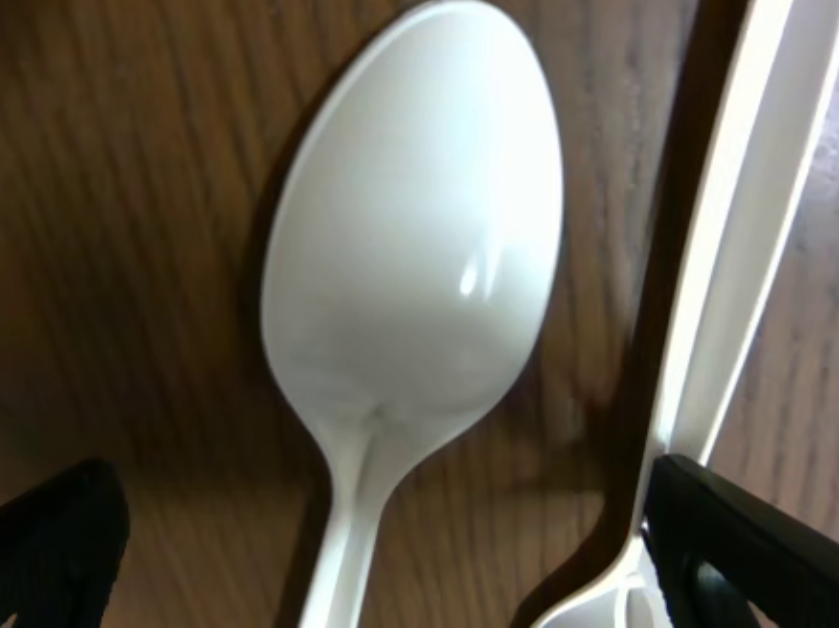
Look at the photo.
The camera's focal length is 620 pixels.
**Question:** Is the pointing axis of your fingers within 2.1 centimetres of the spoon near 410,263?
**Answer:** no

